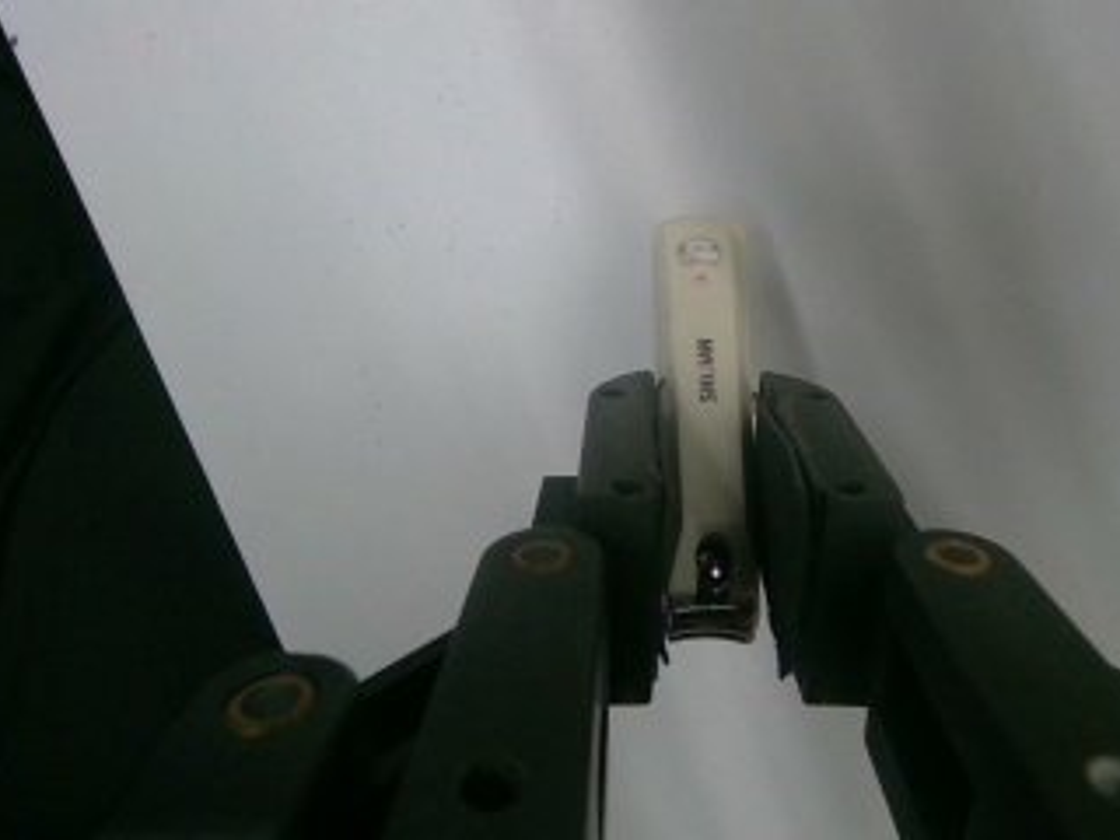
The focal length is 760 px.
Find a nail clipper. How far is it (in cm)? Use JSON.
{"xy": [701, 404], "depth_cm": 9.7}
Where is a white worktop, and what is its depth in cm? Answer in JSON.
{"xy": [1041, 264], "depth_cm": 15.3}
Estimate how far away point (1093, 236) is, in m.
0.152
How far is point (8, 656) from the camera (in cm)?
23.0
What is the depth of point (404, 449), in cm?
16.1
